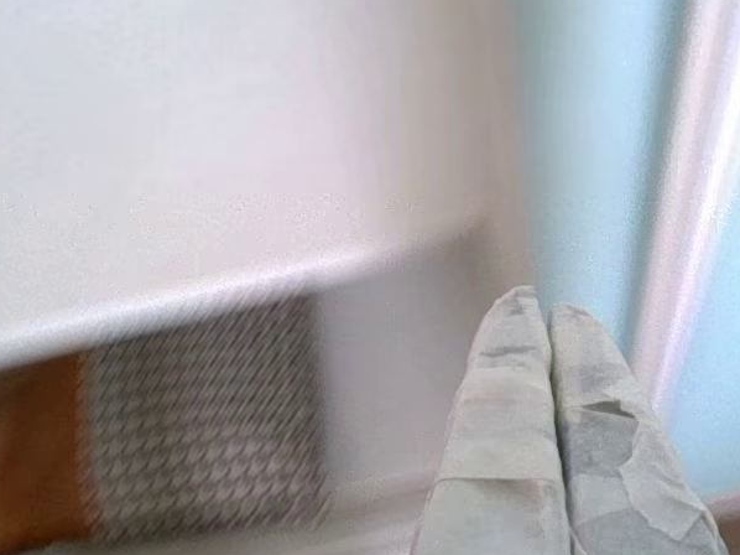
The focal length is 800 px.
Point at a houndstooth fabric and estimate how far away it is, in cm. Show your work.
Pixel: (202, 390)
Edges: (86, 433), (319, 408)
Apparent size = √((319 - 86)² + (433 - 408)²) = 234 px
True size ≈ 23.9 cm
Depth = focal length × true size / apparent size = 800 × 23.9 / 234 = 81.7 cm
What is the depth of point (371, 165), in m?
0.520
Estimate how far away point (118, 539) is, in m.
0.814
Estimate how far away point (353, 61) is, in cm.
56.1
